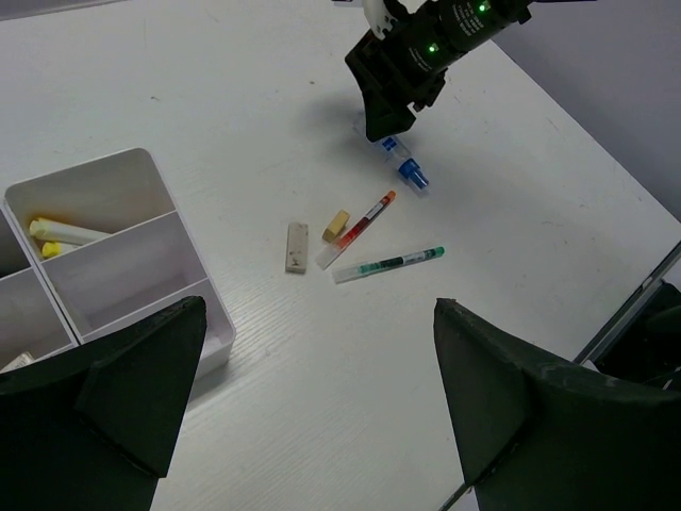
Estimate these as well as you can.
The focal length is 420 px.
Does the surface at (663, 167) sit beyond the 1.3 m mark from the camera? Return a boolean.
False

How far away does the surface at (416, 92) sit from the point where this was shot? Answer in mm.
430 mm.

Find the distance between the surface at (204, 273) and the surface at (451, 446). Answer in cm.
28.2 cm.

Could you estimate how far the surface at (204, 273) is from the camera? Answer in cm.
31.2 cm.

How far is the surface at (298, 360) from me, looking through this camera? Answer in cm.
39.6 cm.

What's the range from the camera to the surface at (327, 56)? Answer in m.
0.603 m.

